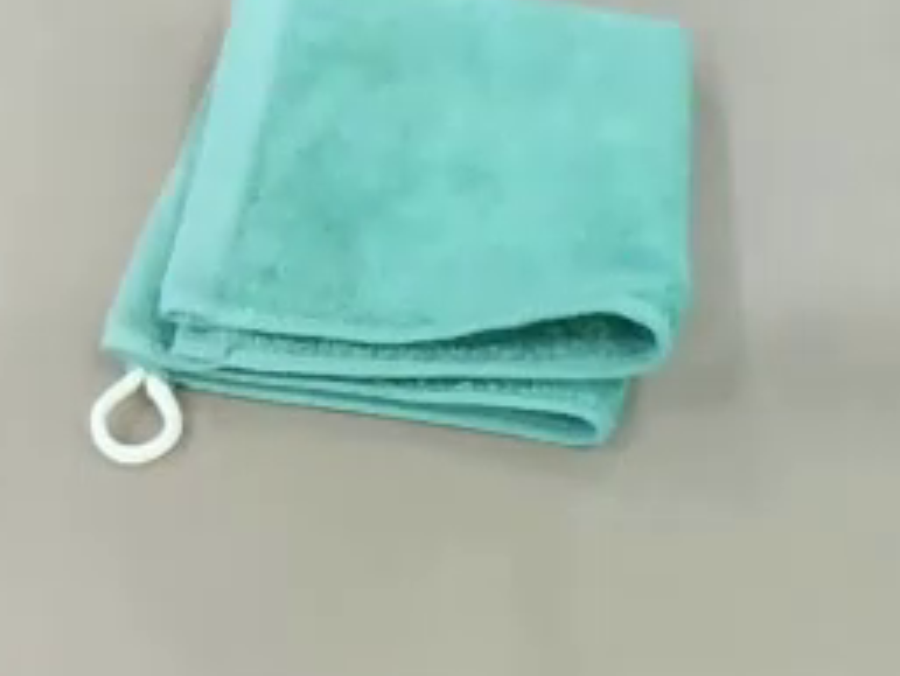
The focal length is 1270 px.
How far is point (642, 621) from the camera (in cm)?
37.8
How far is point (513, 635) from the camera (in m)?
0.37
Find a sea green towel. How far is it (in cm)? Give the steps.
Position in the image: (421, 218)
Opposite edges: (180, 164), (689, 239)
Span in the image = √((689 - 180)² + (239 - 164)²) = 514 px
Actual span ≈ 18.0 cm
Distance = focal length × actual span / span in the image = 1270 × 18.0 / 514 = 44.5 cm
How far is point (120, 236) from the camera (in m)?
0.43
